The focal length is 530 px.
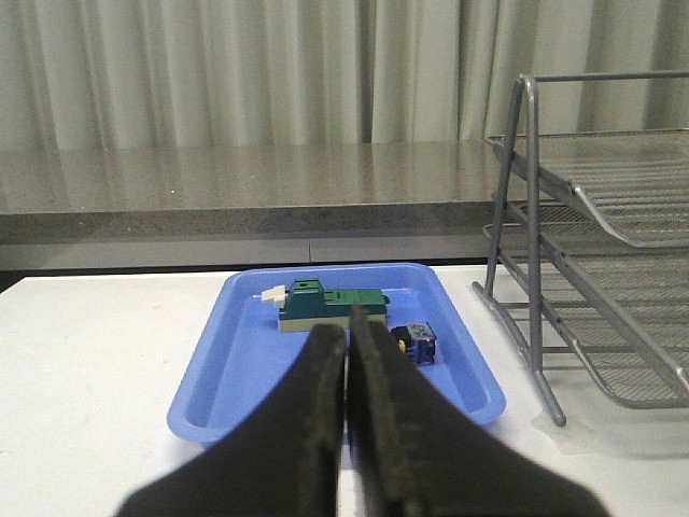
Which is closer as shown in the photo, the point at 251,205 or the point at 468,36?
the point at 251,205

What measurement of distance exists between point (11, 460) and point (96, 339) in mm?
184

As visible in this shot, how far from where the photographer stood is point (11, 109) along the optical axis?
1.160 metres

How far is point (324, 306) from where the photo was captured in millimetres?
564

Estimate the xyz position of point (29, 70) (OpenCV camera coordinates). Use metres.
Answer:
(-0.682, -0.358, 1.156)

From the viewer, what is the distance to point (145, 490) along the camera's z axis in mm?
55

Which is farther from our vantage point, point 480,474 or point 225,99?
point 225,99

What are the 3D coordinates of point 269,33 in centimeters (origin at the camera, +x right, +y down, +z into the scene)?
(-15.9, -42.5, 111.8)

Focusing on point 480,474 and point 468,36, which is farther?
point 468,36

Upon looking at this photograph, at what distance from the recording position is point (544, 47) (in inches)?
46.03

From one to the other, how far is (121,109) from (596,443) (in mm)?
1091

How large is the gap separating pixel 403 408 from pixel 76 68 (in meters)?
1.281

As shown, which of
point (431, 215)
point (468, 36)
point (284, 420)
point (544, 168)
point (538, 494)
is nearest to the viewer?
point (538, 494)

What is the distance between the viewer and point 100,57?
1.124 meters

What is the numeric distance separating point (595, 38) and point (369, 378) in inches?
50.23

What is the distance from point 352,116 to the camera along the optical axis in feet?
3.815

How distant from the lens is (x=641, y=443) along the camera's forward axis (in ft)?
1.317

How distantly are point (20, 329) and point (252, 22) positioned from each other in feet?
2.486

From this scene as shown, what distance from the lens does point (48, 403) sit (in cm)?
46.7

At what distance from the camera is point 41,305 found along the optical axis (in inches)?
25.86

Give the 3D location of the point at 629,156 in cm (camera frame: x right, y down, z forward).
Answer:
(33.5, -9.5, 63.4)

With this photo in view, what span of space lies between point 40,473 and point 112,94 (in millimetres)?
929

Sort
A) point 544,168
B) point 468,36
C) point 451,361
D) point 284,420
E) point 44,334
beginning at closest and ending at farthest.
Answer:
point 284,420
point 544,168
point 451,361
point 44,334
point 468,36
